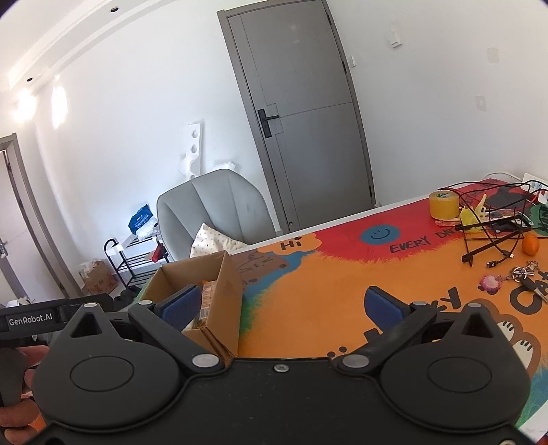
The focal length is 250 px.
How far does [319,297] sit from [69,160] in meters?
2.650

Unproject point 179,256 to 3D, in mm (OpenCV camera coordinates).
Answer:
(-392, 117, 924)

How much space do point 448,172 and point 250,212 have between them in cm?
93.5

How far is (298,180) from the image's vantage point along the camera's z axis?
2074 mm

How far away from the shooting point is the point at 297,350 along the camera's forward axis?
1.128 feet

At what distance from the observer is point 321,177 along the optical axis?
207.6cm

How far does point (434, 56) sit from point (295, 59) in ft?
4.018

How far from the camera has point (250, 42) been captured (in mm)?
1597

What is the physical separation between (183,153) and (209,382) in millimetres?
2111

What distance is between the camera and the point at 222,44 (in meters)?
1.591

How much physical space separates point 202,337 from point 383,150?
1.768 meters

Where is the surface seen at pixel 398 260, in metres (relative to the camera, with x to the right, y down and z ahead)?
(0.229, 0.068, 0.461)

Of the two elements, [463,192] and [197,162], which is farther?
[197,162]

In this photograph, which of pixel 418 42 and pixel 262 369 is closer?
pixel 262 369

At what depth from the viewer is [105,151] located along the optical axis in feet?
5.984

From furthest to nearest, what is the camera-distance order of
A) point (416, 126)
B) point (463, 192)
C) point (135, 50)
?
point (135, 50)
point (416, 126)
point (463, 192)

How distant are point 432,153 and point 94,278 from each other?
2.941 metres

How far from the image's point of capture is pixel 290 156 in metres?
1.991

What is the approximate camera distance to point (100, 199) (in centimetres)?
199.0

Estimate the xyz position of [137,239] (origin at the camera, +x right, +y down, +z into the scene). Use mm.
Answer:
(-1304, 128, 2064)

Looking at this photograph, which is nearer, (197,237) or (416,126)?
(197,237)

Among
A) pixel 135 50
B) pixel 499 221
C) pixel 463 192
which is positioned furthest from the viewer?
pixel 135 50

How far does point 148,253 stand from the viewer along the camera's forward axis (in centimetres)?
216.1
